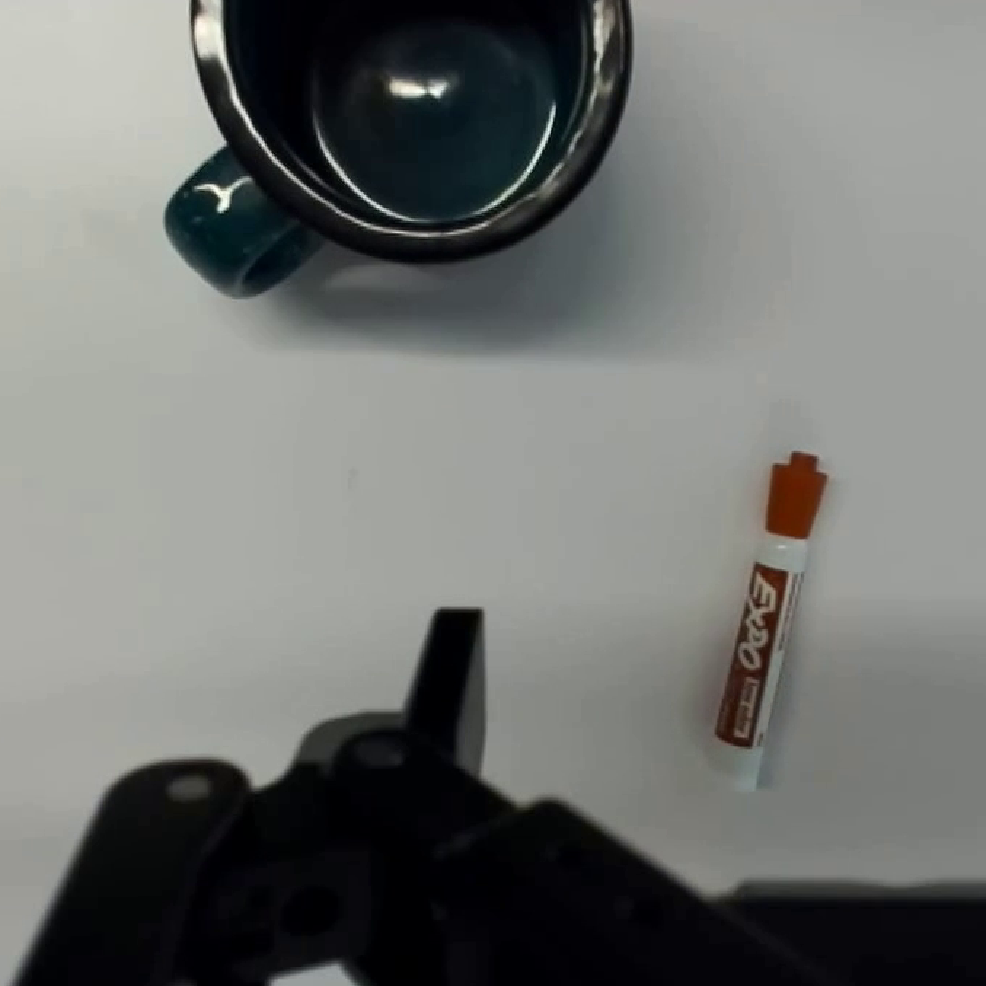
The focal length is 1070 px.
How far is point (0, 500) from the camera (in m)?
0.35
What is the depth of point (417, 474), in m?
0.36
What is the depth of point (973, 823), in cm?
40.4
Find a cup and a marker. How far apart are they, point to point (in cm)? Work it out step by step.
Cup: at (418, 114), depth: about 33.0 cm
Marker: at (774, 584), depth: about 37.3 cm
Difference across the image: about 18.9 cm
Depth difference = 37.3 - 33.0 = 4.3 cm
Straight-line distance = sqrt(difference across the image^2 + depth difference^2) = sqrt(18.9^2 + 4.3^2) = 19.4 cm
